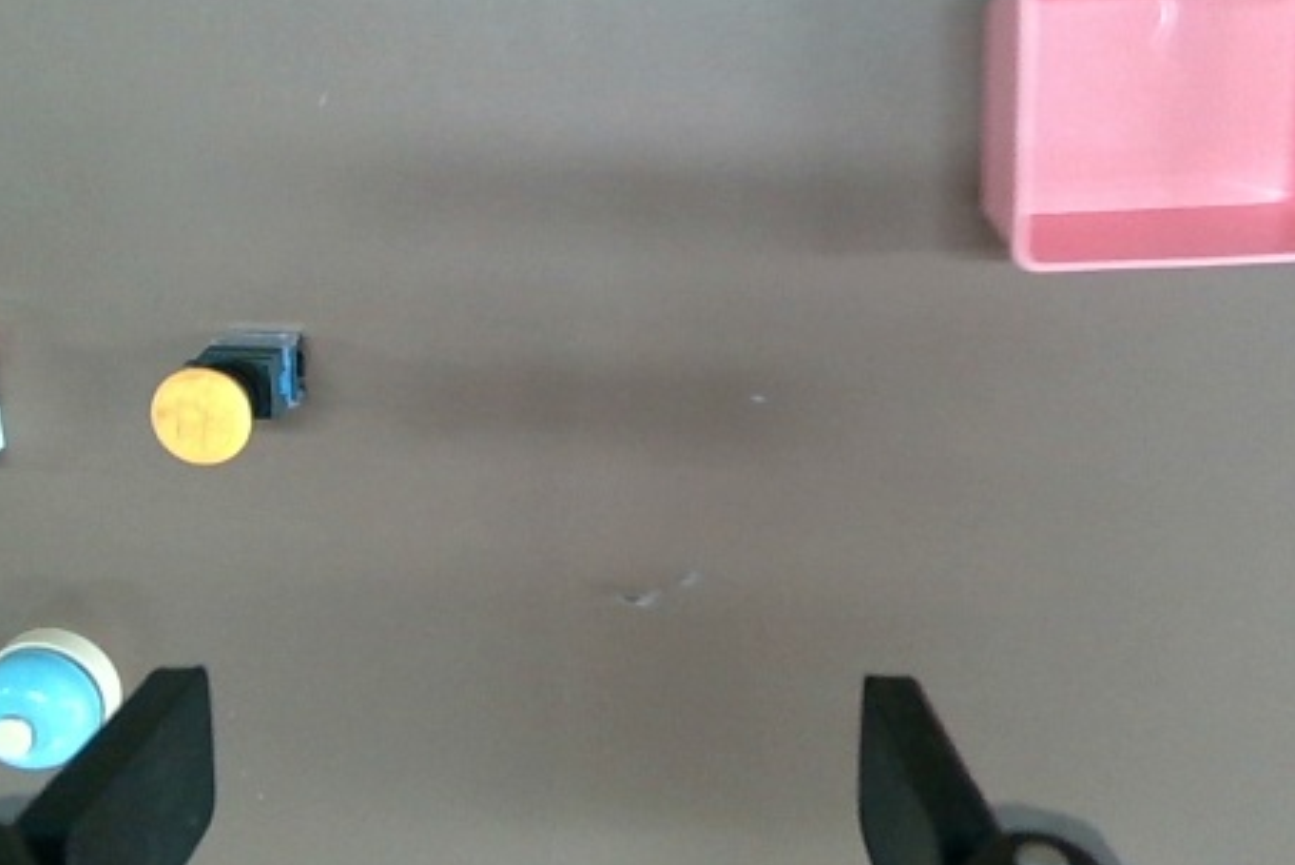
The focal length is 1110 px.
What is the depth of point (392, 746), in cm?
54.7
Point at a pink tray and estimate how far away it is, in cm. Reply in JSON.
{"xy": [1188, 112], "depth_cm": 45.9}
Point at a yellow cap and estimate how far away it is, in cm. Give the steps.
Pixel: (198, 409)
Edges: (152, 416), (252, 416)
Size in pixels = 252 − 152 = 100 px
Physical size ≈ 4.0 cm
Depth = focal length × physical size / size in pixels = 1110 × 4.0 / 100 = 44.4 cm
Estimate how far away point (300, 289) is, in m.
0.492
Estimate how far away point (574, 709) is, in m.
0.538
